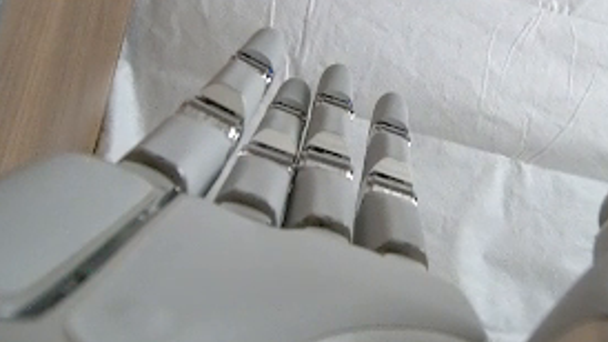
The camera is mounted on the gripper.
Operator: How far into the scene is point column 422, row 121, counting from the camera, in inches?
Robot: 24 inches
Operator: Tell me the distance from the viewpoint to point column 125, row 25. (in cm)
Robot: 56 centimetres
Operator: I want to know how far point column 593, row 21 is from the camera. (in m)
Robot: 0.59 metres
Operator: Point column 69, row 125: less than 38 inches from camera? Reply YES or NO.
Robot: YES
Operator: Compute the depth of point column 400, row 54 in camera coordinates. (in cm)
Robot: 58 centimetres
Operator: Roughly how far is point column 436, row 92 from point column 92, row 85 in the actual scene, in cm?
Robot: 37 centimetres
